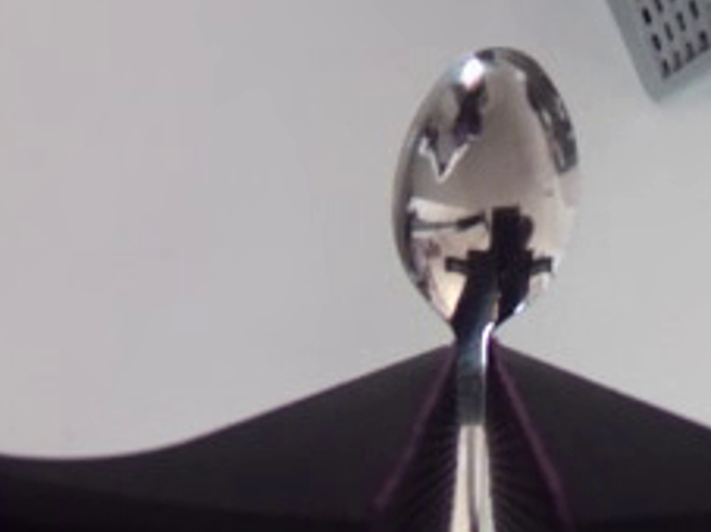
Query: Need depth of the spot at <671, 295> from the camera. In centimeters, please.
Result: 17.7 centimeters
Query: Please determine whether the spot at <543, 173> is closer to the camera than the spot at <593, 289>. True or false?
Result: true
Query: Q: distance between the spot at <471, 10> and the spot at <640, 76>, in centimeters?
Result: 4.9 centimeters
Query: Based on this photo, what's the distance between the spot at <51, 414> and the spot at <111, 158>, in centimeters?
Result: 7.6 centimeters
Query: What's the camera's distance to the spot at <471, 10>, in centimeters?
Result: 18.0 centimeters
